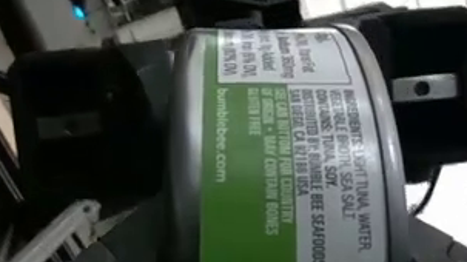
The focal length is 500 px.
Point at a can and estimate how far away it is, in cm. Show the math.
Pixel: (292, 255)
Edges: (173, 204), (404, 204)
Apparent size = 404 − 173 = 231 px
Real size ≈ 3.2 cm
Depth = focal length × real size / apparent size = 500 × 3.2 / 231 = 6.9 cm
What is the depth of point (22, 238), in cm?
60.3
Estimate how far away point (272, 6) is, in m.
0.292
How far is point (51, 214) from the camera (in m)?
0.619
